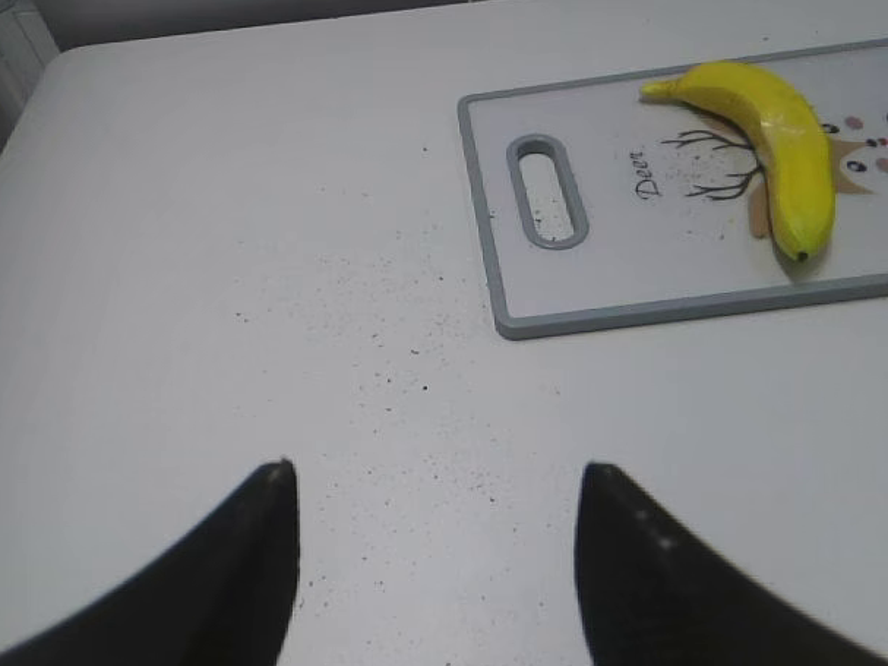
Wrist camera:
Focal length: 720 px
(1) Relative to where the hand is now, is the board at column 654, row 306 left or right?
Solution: right
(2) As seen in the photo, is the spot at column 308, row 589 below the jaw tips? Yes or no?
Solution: yes
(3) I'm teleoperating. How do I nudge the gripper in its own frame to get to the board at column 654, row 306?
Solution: right: 12.5 cm, down: 5.9 cm and forward: 28.1 cm
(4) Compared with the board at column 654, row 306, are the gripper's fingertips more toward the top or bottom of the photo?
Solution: bottom
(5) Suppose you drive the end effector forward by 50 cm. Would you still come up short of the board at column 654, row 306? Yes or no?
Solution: no
